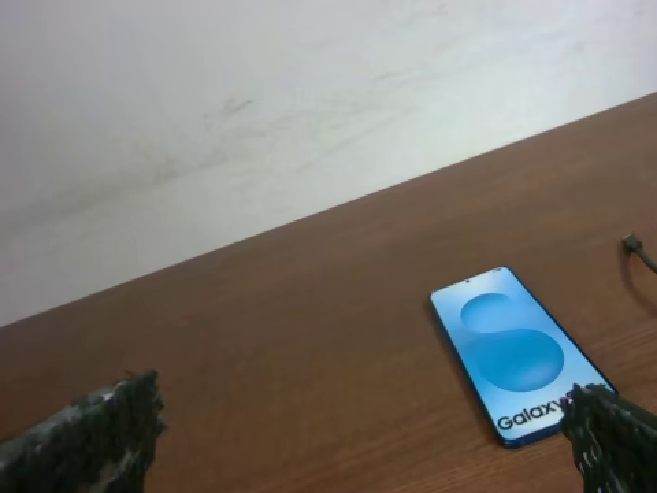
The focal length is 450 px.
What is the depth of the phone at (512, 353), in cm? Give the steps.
Real size ~ 7.5 cm
Endpoints: (468, 375), (563, 329)
Apparent size = sqrt((563 - 468)**2 + (375 - 329)**2) = 106 px
Distance from the camera = focal length * real size / apparent size = 450 * 7.5 / 106 = 31.8 cm
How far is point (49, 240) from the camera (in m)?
0.585
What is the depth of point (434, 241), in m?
0.476
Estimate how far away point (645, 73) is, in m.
0.616
